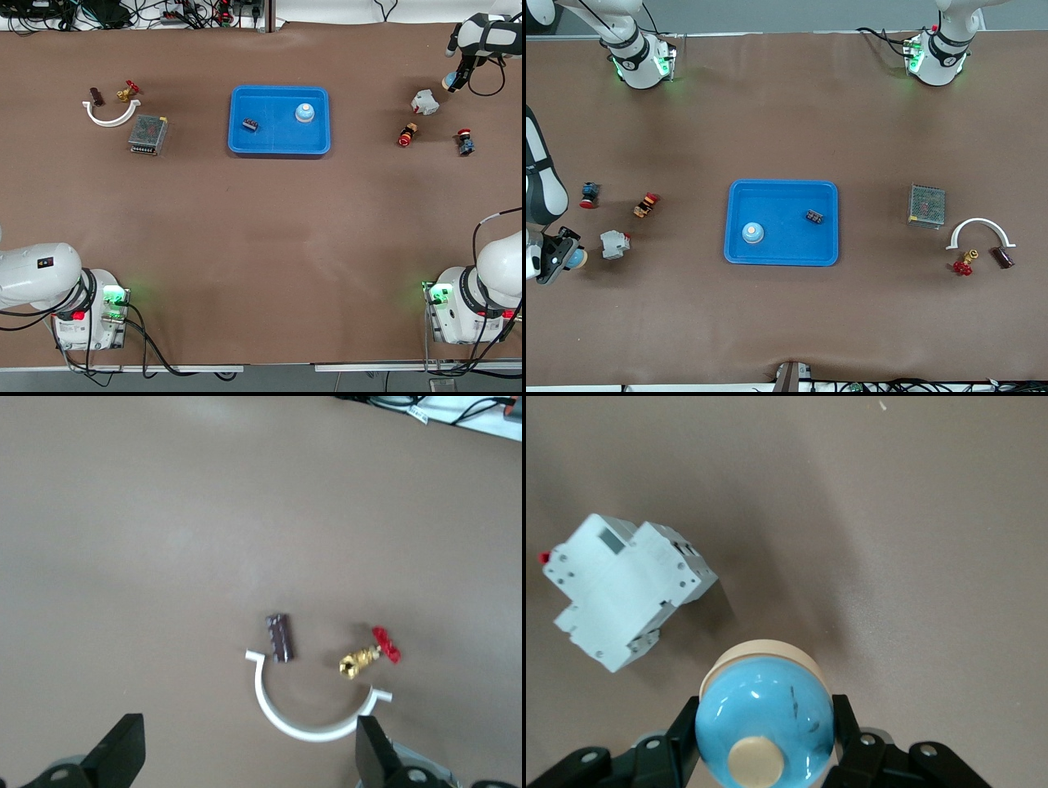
distance camera to point (x=437, y=738): 468 mm.
distance from point (x=437, y=738) to the white curved clip near (x=307, y=735): 175 mm.
point (x=449, y=625) observed depth: 463 mm.
the white curved clip near (x=307, y=735) distance from lens: 471 mm.
distance camera to point (x=56, y=673): 547 mm.
